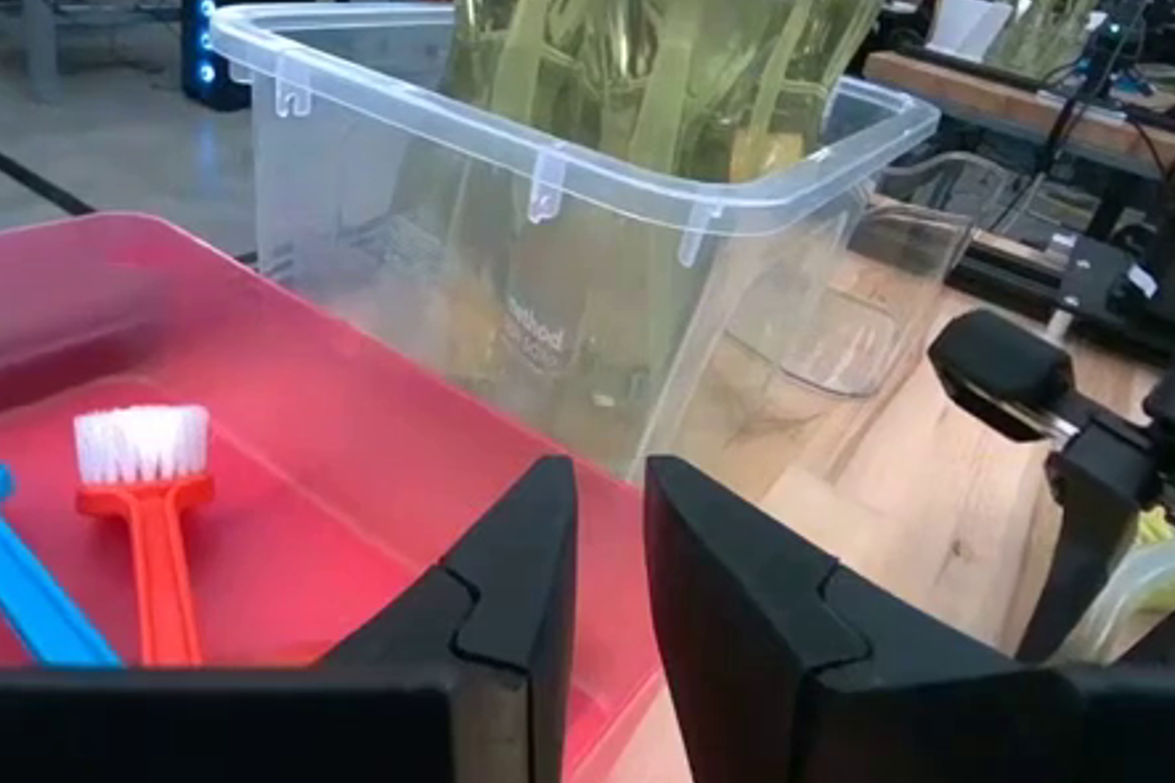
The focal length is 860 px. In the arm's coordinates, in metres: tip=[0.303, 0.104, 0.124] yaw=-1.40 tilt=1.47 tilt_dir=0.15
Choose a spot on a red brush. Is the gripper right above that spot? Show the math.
Red brush: at (155, 558)
Where the gripper would land: below the image
Gap right in the image ≈ -0.100 m
Gap up in the image ≈ 0.098 m
Image right, in the arm's axes = (cos(yaw), sin(yaw)) = (cos(-1.40), sin(-1.40)) = (0.170, -0.985)
Image up, in the arm's axes = (-sin(yaw), cos(yaw)) = (0.985, 0.170)
Move = gap right · image right + gap up · image up = -0.100 · (0.170, -0.985) + 0.098 · (0.985, 0.170) = (0.080, 0.115) m
Goal = tip + move = (0.303, 0.104) + (0.080, 0.115) = (0.383, 0.219) m
Distance to move = √(0.080² + 0.115²) = 0.140 m
Lined up (within 0.02 m)? 0.140 ≥ 0.02, so no
